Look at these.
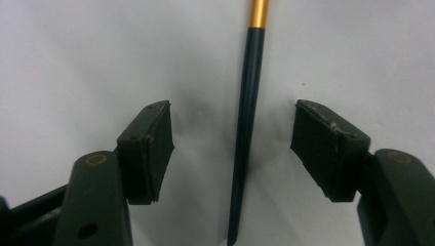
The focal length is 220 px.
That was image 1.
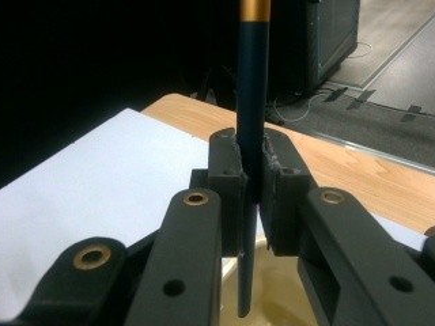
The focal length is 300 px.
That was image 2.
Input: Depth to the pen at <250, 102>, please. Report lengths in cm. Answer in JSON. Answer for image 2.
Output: {"estimate_cm": 9}
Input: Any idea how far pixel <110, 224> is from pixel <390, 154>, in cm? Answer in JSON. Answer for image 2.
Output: {"estimate_cm": 130}
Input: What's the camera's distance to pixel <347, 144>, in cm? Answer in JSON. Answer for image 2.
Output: {"estimate_cm": 140}
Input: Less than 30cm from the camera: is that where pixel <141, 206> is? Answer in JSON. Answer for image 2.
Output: {"estimate": false}
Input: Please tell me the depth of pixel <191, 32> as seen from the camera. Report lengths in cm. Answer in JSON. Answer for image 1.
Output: {"estimate_cm": 10}
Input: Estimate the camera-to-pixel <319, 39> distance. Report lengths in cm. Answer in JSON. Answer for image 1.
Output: {"estimate_cm": 9}
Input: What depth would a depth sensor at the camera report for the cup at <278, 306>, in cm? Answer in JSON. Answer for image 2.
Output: {"estimate_cm": 24}
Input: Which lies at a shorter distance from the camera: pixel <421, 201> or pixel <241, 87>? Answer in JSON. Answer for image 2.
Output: {"estimate": "pixel <241, 87>"}
